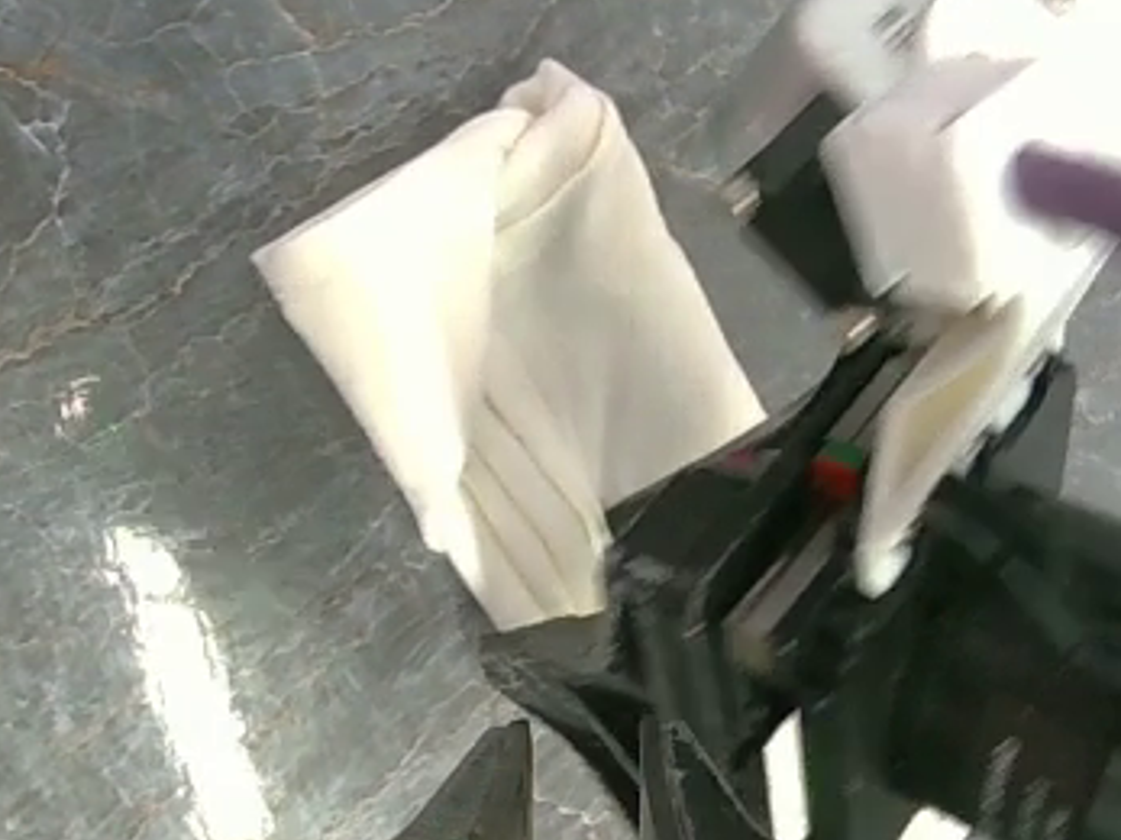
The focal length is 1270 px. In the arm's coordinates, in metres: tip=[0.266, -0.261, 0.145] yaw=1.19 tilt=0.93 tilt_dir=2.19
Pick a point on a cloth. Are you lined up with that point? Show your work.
Cloth: at (502, 308)
Spot straight below the gripper: (196, 616)
Error right in the image ≈ 0.071 m
Error up in the image ≈ 0.064 m
Image right, in the arm's axes = (cos(yaw), sin(yaw)) = (cos(1.19), sin(1.19)) = (0.372, 0.928)
Image up, in the arm's axes = (-sin(yaw), cos(yaw)) = (-0.928, 0.372)
Move = error right × image right + error up × image up = 0.071 × (0.372, 0.928) + 0.064 × (-0.928, 0.372) = (-0.033, 0.090) m
Goal = tip + move = (0.266, -0.261) + (-0.033, 0.090) = (0.233, -0.171) m
Distance to move = √((-0.033)² + 0.090²) = 0.096 m
Lined up (within 0.02 m)? 0.096 ≥ 0.02, so no
